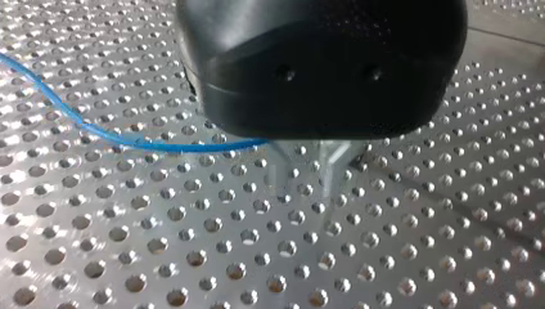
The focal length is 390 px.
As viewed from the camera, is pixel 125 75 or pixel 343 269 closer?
pixel 343 269

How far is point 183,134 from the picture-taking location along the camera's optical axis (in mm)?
242

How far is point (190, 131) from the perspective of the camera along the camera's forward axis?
24.8cm

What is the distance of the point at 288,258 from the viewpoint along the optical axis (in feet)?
0.632

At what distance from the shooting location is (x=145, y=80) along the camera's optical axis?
0.274 meters

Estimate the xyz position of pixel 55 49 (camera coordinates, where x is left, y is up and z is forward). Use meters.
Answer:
(0.161, 0.083, 0.287)

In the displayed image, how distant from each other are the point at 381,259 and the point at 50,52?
0.871ft

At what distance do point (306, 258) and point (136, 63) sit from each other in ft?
0.624

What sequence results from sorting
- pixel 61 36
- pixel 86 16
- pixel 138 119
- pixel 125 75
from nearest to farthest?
pixel 138 119, pixel 125 75, pixel 61 36, pixel 86 16

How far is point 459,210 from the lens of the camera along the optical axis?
0.226 m

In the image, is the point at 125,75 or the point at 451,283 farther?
the point at 125,75

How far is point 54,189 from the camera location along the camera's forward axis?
0.669 feet

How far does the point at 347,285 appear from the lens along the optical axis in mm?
187

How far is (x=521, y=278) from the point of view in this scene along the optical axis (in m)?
0.200

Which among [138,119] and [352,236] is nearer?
[352,236]

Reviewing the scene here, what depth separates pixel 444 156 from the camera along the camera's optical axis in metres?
0.255

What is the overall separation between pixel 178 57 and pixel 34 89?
98mm

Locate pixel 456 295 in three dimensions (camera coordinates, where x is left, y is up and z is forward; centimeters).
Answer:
(-8.7, -6.4, 19.0)

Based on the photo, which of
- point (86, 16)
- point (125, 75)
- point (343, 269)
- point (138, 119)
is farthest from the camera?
point (86, 16)

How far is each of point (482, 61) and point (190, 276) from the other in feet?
1.016

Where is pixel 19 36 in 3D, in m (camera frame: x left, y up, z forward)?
(0.191, 0.094, 0.292)

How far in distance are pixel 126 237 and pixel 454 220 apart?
0.575ft

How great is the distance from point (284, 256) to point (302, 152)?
73 millimetres
